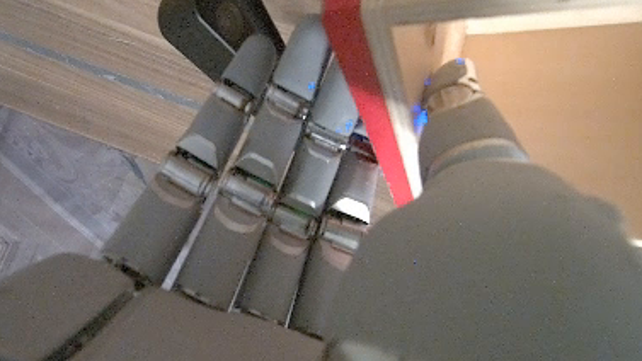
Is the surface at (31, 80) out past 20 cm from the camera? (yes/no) yes
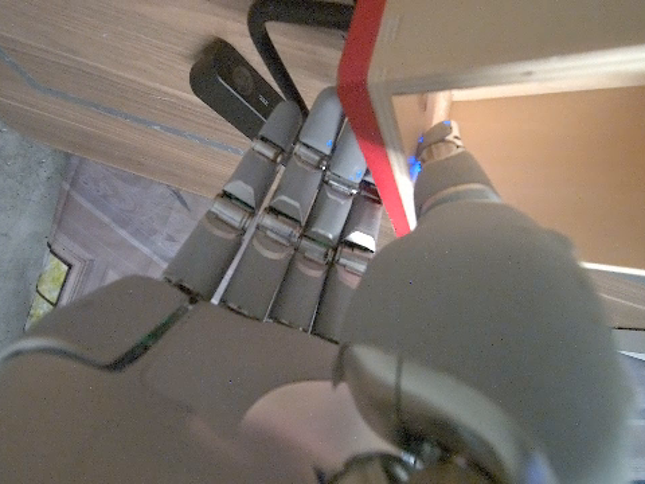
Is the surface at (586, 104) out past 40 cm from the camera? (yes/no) no
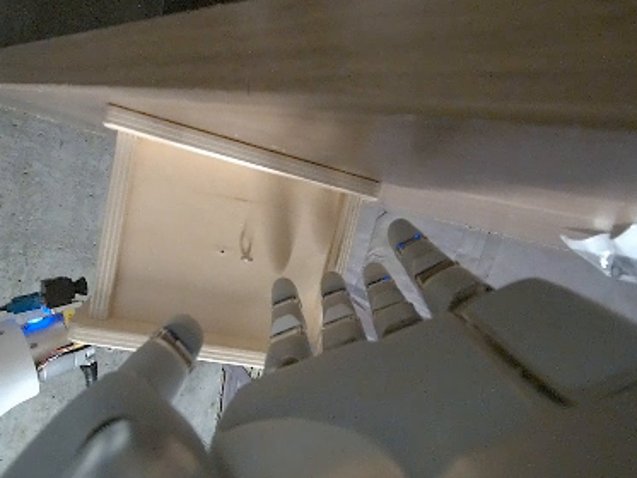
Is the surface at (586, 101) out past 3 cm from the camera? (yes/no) yes
